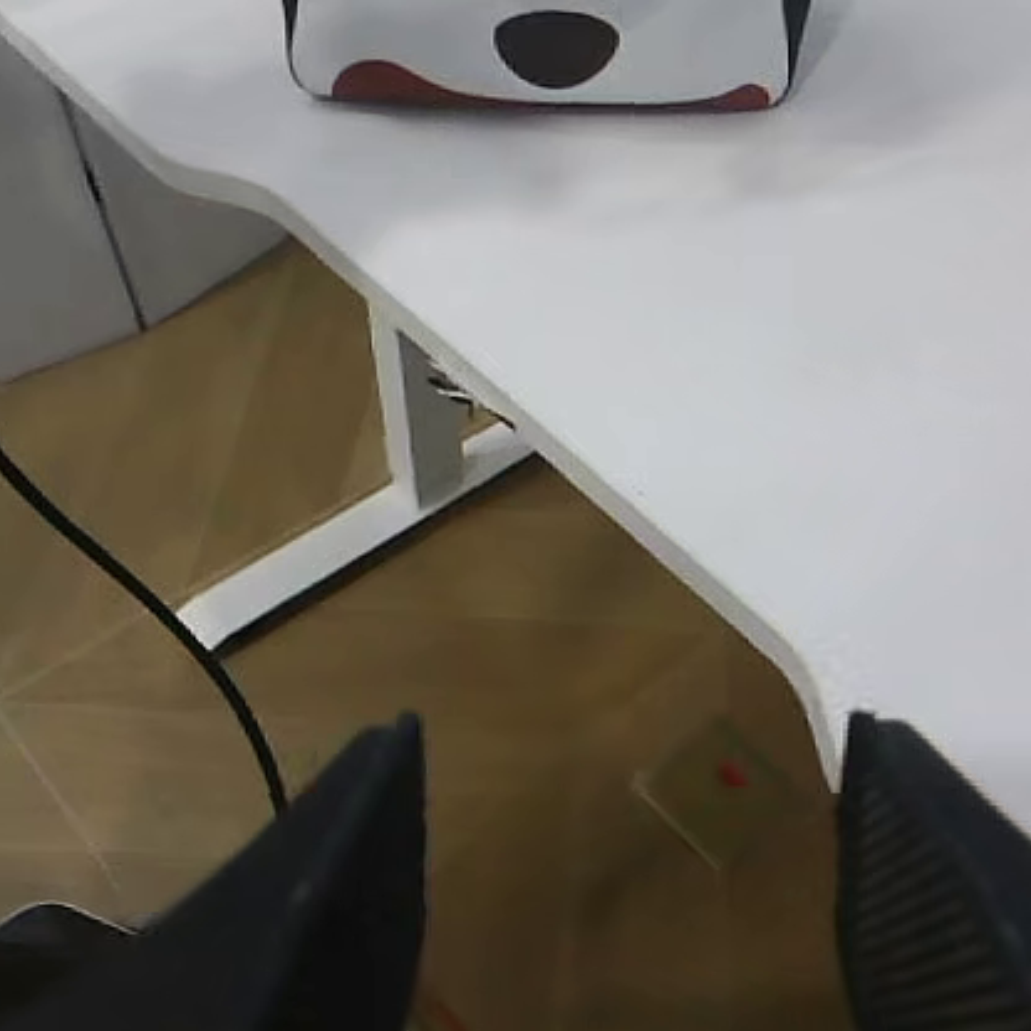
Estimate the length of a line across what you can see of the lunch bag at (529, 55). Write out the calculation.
True size ≈ 22.9 cm
Opposite edges: (291, 55), (794, 55)
Apparent size = 794 − 291 = 503 px
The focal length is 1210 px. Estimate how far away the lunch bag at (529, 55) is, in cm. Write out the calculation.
Depth = focal length × true size ÷ apparent size = 1210 × 22.9 ÷ 503 = 55.1 cm
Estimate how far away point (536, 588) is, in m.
1.337
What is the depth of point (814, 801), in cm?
118.8
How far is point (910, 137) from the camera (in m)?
0.583
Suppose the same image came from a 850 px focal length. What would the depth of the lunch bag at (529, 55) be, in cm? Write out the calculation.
Depth = focal length × true size ÷ apparent size = 850 × 22.9 ÷ 503 = 38.7 cm
